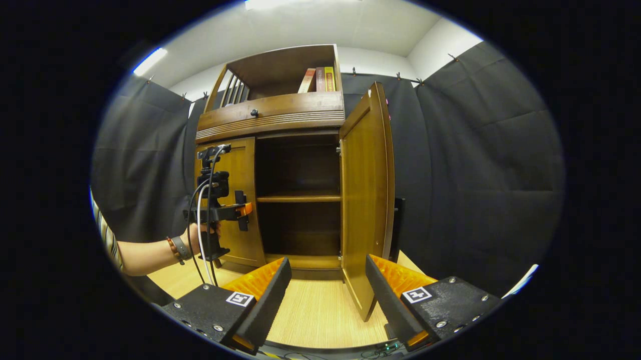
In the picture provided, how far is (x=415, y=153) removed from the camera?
3.128ft

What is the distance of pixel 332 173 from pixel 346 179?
0.445 meters

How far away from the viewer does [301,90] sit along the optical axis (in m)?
0.617

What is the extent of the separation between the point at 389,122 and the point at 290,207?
2.654ft

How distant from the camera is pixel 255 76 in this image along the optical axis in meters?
0.715

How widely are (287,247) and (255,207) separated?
328mm

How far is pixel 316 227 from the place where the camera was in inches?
35.52

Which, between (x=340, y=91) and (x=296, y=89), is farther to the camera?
(x=296, y=89)

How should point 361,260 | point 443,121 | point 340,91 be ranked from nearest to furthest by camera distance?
point 361,260
point 340,91
point 443,121

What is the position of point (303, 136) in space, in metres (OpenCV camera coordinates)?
(-0.060, -0.178, 0.504)

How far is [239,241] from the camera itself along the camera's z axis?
51.8 centimetres

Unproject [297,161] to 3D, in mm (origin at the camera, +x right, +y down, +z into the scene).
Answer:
(-139, -145, 888)

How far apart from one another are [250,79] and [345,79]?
0.697 metres

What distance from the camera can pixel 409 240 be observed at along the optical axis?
972 millimetres

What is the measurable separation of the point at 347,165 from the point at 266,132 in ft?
0.967

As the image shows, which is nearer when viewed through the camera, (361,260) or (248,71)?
(361,260)

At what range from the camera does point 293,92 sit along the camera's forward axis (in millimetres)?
859

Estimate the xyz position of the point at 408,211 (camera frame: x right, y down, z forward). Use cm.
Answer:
(59.2, 21.3, 96.6)

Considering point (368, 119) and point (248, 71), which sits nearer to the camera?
point (368, 119)

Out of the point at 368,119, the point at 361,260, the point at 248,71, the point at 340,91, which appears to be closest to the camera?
the point at 368,119

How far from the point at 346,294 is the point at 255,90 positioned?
4.546ft

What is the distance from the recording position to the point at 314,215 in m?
0.901

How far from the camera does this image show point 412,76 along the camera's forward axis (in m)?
0.948
